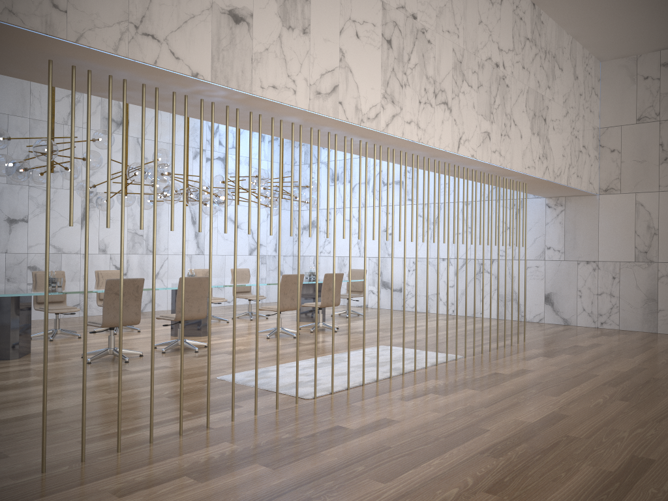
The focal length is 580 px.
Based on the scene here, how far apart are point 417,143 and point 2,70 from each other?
385 centimetres

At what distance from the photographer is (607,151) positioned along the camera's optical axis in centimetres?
1078

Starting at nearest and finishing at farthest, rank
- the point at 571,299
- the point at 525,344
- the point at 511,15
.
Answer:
the point at 511,15, the point at 525,344, the point at 571,299

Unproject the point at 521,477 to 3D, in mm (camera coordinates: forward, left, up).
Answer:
(3463, -1123, -1357)

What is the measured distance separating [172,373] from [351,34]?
3936 millimetres

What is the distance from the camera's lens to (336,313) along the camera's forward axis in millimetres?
12264

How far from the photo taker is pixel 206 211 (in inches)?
342

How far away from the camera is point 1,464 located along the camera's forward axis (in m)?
3.54

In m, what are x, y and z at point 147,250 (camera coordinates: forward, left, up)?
(12.59, 4.07, 0.01)

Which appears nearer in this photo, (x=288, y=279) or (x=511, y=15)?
(x=511, y=15)

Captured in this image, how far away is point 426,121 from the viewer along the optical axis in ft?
20.2

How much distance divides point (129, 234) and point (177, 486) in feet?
32.2

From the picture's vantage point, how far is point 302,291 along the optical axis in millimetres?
11143

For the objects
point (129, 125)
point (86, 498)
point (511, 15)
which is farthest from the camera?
point (129, 125)

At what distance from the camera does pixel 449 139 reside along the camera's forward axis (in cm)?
655

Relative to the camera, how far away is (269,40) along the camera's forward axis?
4425mm

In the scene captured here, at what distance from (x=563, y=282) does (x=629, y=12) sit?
4916 millimetres

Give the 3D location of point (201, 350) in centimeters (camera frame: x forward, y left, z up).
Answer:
(774, 177, -134)

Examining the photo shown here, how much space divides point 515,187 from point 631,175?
2390 millimetres

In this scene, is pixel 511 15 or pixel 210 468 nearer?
pixel 210 468

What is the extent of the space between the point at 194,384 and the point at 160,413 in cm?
104

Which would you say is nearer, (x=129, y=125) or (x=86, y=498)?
(x=86, y=498)

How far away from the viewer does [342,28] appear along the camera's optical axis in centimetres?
509
